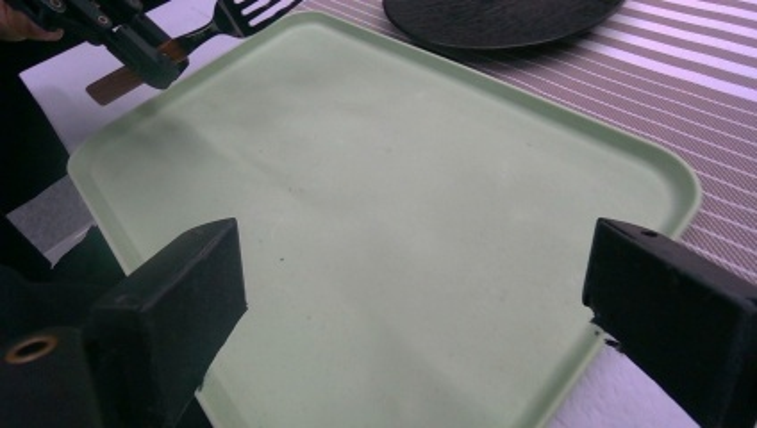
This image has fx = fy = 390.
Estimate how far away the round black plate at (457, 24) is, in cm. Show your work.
Physical size ≈ 15.2 cm
Opposite edges: (397, 24), (593, 24)
Apparent size = 593 - 397 = 196 px
Distance = focal length × physical size / apparent size = 390 × 15.2 / 196 = 30.2 cm
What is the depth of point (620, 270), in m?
0.086
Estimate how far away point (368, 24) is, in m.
0.379
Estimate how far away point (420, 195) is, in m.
0.242
